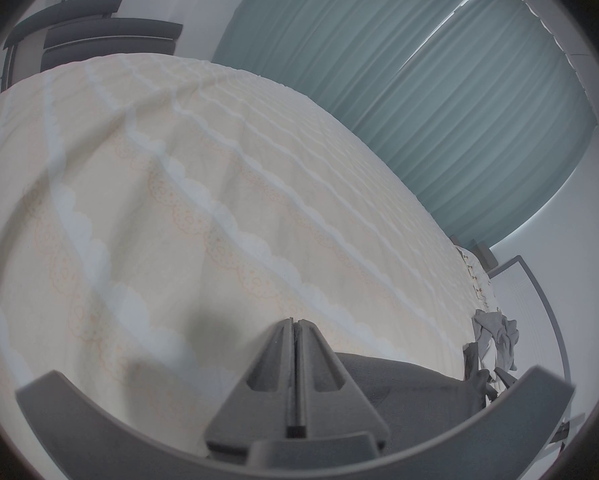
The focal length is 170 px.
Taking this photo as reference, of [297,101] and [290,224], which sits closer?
[290,224]

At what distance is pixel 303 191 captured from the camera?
0.187 meters

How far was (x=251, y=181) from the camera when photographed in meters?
0.148

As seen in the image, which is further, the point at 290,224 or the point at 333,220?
the point at 333,220

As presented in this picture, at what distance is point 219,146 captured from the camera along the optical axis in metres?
0.148

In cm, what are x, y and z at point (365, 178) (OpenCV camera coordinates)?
(15.6, -14.3, 38.0)

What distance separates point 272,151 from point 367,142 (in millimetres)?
1306

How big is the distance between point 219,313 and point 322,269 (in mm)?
86

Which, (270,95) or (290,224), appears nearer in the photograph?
(290,224)

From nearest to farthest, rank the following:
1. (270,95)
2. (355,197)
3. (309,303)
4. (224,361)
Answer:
(224,361), (309,303), (355,197), (270,95)

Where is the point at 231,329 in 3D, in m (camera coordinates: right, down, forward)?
(-0.034, 0.046, 0.080)

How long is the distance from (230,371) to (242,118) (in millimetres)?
281

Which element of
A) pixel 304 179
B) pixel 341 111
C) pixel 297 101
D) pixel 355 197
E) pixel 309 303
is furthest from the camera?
pixel 341 111

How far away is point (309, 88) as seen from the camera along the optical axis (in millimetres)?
1111

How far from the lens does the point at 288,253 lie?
5.08 inches

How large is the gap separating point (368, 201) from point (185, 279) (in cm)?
29.3

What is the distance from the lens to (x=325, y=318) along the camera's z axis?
116 millimetres

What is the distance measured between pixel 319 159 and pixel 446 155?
4.453 feet

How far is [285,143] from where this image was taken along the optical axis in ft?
0.773

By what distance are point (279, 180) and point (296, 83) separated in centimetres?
154.5

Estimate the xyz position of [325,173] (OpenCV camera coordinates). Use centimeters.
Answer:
(4.0, -10.0, 25.1)

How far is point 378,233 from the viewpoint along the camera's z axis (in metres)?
0.244

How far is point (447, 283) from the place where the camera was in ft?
1.195
